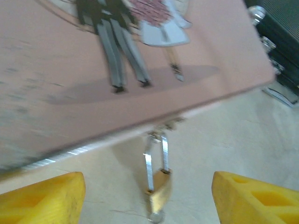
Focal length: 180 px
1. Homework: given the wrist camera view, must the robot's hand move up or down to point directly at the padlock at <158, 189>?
From the wrist cam's viewpoint, getting the tool on the padlock at <158, 189> means going down.
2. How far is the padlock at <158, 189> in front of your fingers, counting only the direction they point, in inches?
Moving straight along its axis, the tool tip reaches the level of the padlock at <158, 189> after 1.3 inches.
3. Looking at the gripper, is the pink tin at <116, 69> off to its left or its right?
With the gripper as reference, the pink tin at <116, 69> sits to the left.
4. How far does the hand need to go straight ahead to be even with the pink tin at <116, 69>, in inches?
Projected onto the approach axis, the distance from the fingertips to the pink tin at <116, 69> comes to 0.7 inches.
